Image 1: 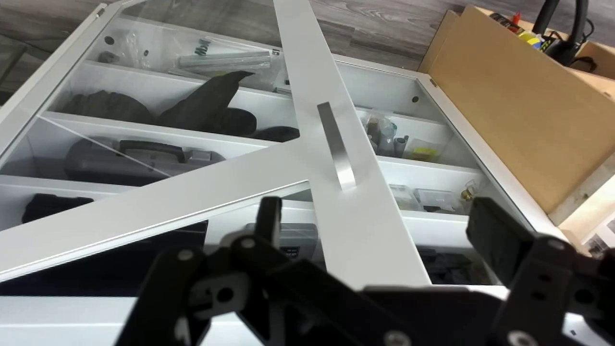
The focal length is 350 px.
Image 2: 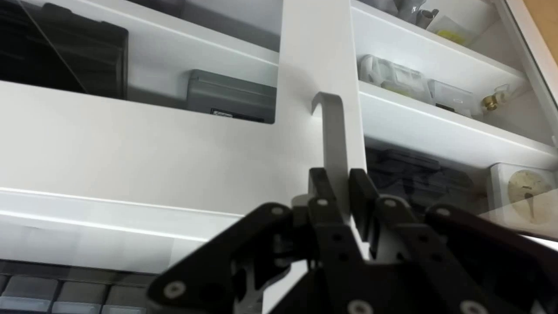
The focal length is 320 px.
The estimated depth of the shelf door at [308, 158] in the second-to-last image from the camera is 33.5cm.
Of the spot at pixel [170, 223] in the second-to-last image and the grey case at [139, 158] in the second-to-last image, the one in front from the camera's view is the spot at pixel [170, 223] in the second-to-last image.
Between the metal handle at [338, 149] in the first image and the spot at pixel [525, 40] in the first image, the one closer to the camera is the metal handle at [338, 149] in the first image.
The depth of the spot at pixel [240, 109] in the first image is 109.1cm.
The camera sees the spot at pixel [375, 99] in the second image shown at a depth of 49.8cm.
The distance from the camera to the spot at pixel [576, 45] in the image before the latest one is 134.5cm.
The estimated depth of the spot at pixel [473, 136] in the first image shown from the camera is 115.9cm.
